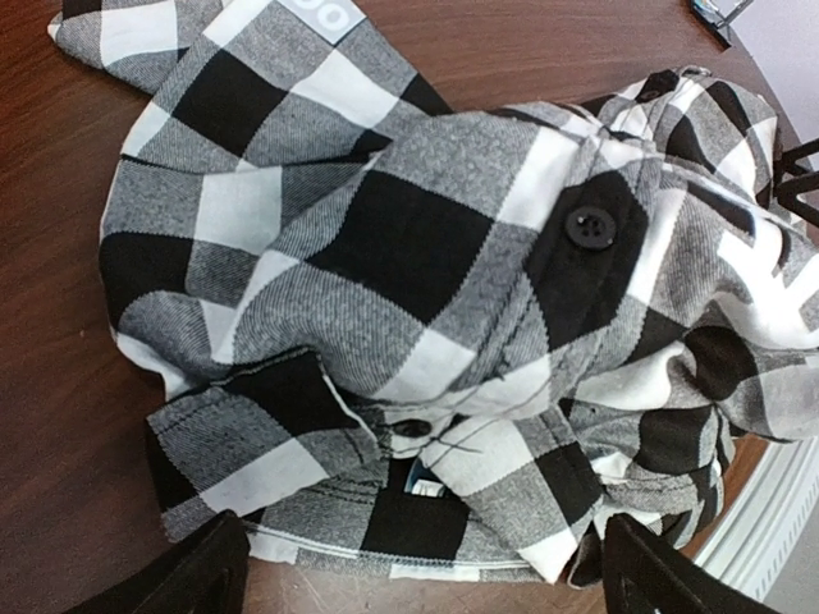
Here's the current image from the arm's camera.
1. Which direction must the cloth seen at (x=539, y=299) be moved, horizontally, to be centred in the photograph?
left
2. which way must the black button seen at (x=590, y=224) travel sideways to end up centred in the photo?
left
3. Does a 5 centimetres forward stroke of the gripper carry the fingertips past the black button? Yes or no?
yes
